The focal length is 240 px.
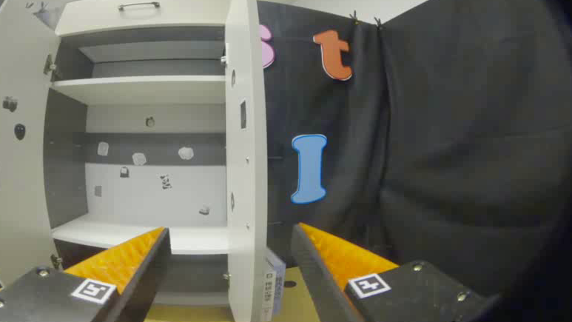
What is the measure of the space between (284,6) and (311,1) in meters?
1.131

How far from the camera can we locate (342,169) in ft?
3.398

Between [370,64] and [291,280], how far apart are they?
46.80 inches

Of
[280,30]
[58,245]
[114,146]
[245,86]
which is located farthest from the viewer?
[280,30]

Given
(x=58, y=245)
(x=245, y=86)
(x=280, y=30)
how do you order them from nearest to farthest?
(x=245, y=86)
(x=58, y=245)
(x=280, y=30)

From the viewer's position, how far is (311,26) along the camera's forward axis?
950 mm

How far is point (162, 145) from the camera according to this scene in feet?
2.280

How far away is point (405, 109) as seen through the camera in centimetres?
101.3

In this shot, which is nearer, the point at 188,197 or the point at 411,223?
the point at 188,197

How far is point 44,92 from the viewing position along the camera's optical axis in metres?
0.316

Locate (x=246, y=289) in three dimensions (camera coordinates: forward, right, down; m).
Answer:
(0.313, -0.046, 0.226)

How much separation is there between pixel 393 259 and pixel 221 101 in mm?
1120

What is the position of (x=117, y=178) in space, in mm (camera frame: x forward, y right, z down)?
(640, -549, 83)

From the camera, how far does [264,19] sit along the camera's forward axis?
85.4 cm

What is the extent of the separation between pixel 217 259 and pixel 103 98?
29.95 inches

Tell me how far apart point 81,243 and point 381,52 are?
1.520 metres

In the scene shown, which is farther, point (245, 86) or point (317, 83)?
point (317, 83)

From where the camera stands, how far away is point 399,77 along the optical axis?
102.8cm

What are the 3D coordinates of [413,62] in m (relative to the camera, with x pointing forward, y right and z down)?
(0.942, 0.649, -0.490)

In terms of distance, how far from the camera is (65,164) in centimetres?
46.6

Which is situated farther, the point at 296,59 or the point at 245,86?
the point at 296,59

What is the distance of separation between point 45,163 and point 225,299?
2.134 feet

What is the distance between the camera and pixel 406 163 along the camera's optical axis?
3.329 feet
